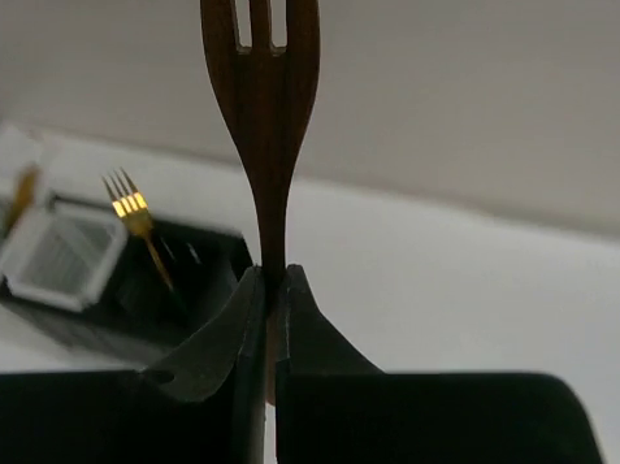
[INFO] the brown fork at pixel 258,78 camera distance: 11 centimeters.
[INFO] the surface at 364,251 distance to camera: 55 centimeters.
[INFO] farther from lens, the surface at 603,63 or the surface at 105,17: The surface at 105,17.
[INFO] further back: the surface at 476,37 or the surface at 276,306: The surface at 476,37.
[INFO] the surface at 194,65 observed depth: 49 centimeters.
[INFO] the surface at 476,8 range from camera: 36 centimeters.
